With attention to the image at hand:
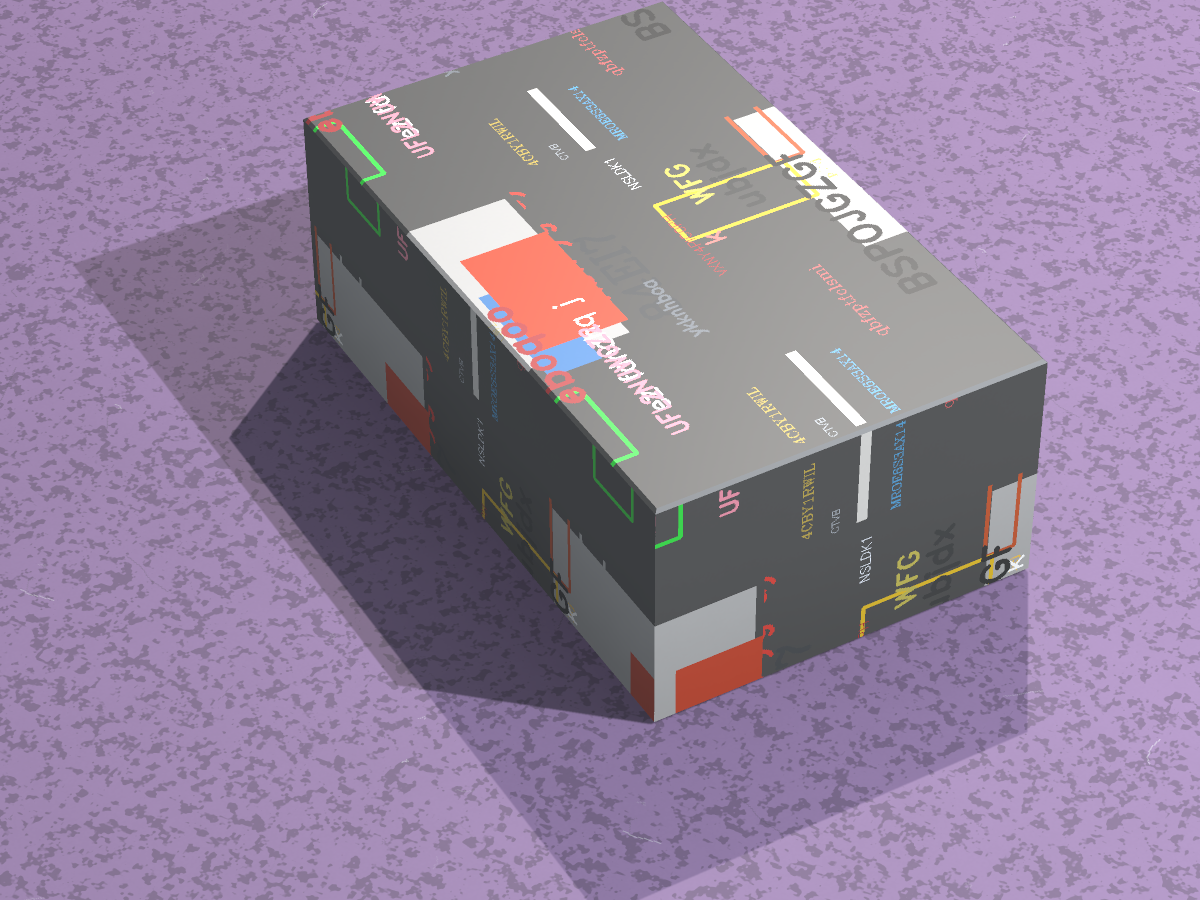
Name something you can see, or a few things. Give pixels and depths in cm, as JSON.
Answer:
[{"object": "box", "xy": [673, 353], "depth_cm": 81.5}]

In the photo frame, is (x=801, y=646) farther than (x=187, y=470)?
No

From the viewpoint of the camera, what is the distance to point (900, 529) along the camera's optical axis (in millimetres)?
820

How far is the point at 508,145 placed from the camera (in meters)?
0.875

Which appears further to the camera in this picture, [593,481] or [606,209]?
[606,209]

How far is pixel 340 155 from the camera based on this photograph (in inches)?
34.35

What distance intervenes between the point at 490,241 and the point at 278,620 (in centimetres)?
10.0

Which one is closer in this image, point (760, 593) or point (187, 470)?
point (760, 593)

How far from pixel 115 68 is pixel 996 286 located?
0.254 m

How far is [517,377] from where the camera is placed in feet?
2.684

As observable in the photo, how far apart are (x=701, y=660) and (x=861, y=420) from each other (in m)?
0.064

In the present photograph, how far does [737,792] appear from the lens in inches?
31.45

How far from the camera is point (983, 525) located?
83.5 cm

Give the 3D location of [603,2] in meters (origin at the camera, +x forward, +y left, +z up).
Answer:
(1.035, -0.001, 0.126)

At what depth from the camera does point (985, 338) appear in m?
0.818

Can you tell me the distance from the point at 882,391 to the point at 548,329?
7.7cm

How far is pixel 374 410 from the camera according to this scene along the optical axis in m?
0.899

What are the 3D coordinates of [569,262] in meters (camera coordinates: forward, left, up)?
(0.840, 0.007, 0.043)
